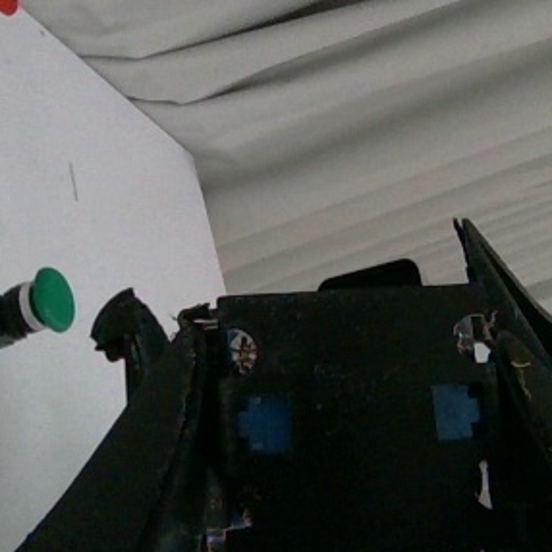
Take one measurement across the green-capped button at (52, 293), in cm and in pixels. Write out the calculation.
Actual span ≈ 3.4 cm
Edge pixels: (52, 269), (52, 329)
Apparent span = 329 − 269 = 60 px
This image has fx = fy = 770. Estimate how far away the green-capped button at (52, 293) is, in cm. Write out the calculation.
Distance = focal length × actual span ÷ apparent span = 770 × 3.4 ÷ 60 = 43.6 cm
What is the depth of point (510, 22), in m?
0.860
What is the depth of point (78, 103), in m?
0.738
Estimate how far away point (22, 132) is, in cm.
61.4
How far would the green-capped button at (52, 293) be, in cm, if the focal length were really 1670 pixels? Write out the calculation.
Distance = focal length × actual span ÷ apparent span = 1670 × 3.4 ÷ 60 = 94.6 cm
